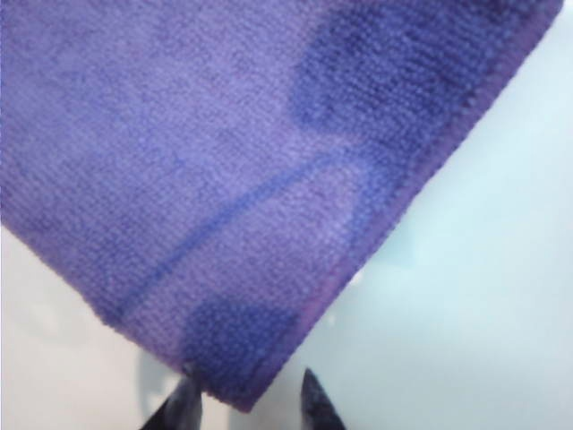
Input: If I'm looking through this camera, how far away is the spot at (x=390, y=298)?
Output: 12.1 centimetres.
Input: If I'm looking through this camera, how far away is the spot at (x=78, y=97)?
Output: 12.3 centimetres.
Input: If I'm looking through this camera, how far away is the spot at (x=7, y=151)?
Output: 12.7 centimetres.
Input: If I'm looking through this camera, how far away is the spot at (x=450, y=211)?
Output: 11.4 centimetres.
